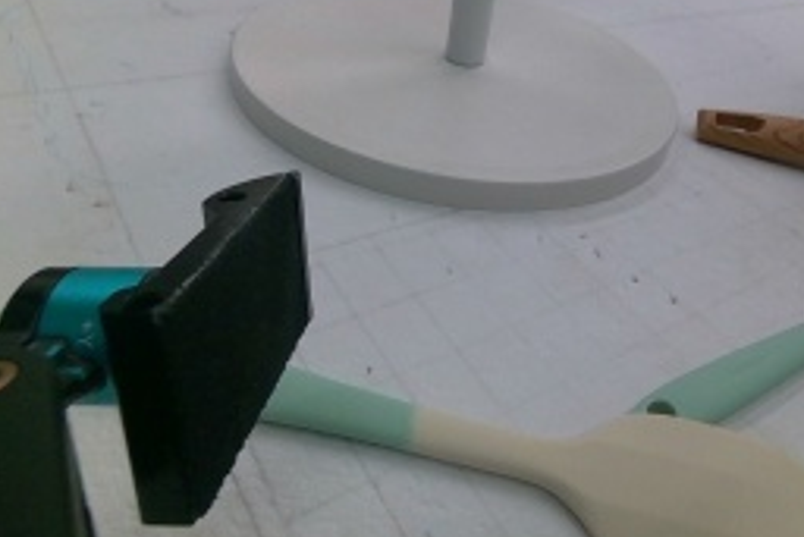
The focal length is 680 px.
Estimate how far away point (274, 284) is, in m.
0.091
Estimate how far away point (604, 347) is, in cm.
20.4
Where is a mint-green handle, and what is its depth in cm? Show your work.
Location: (321, 406)
Opposite edges: (337, 433), (347, 384)
Size in pixels = √((347 - 337)² + (433 - 384)²) = 50 px
True size ≈ 1.2 cm
Depth = focal length × true size / size in pixels = 680 × 1.2 / 50 = 16.3 cm
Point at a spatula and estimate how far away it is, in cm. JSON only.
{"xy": [679, 488], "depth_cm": 16.1}
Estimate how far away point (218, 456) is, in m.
0.075
